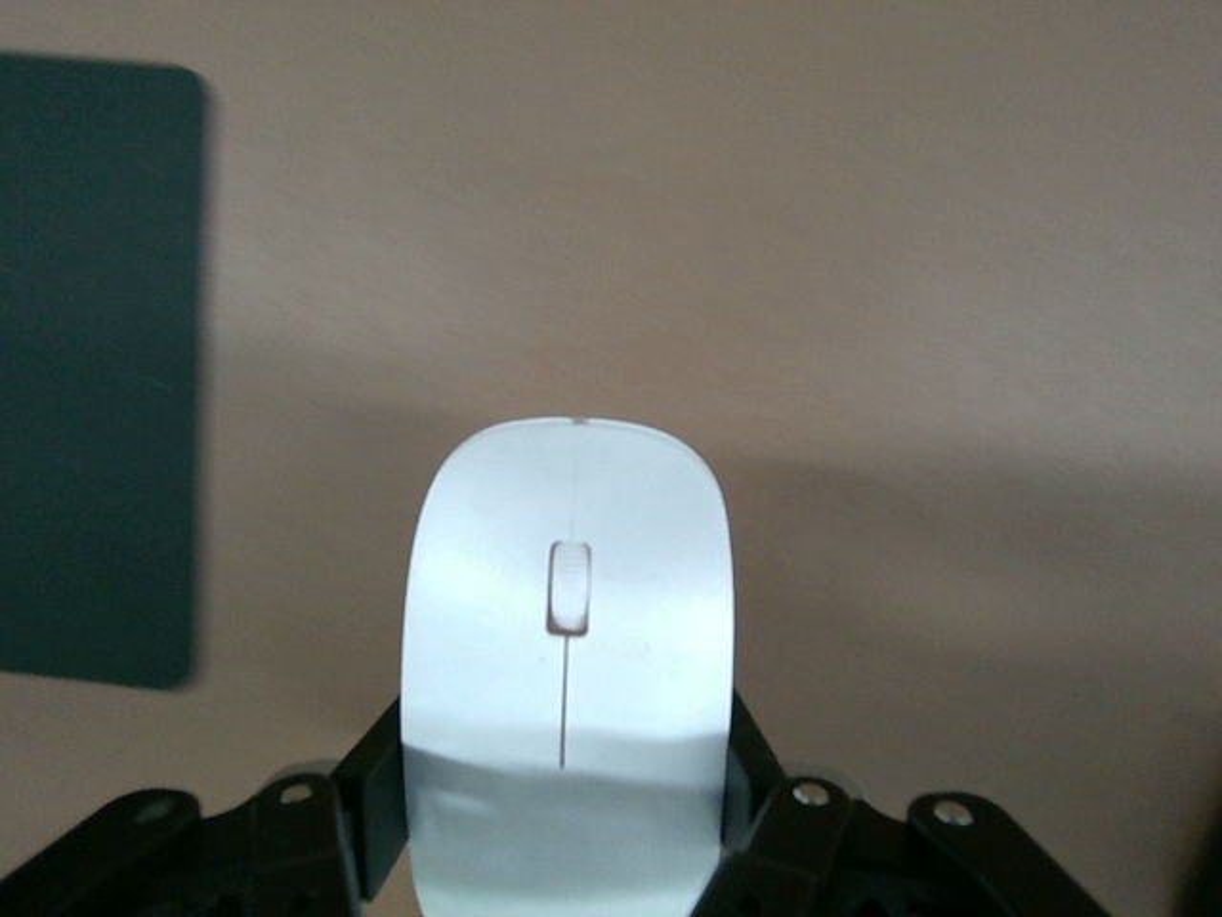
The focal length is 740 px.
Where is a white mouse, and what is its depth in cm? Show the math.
Position in the image: (566, 696)
Opposite edges: (403, 667), (732, 667)
Apparent size = 732 - 403 = 329 px
Actual size ≈ 5.4 cm
Distance from the camera = focal length * actual size / apparent size = 740 * 5.4 / 329 = 12.1 cm
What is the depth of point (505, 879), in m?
0.125
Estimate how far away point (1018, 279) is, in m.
0.228
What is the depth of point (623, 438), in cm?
12.9
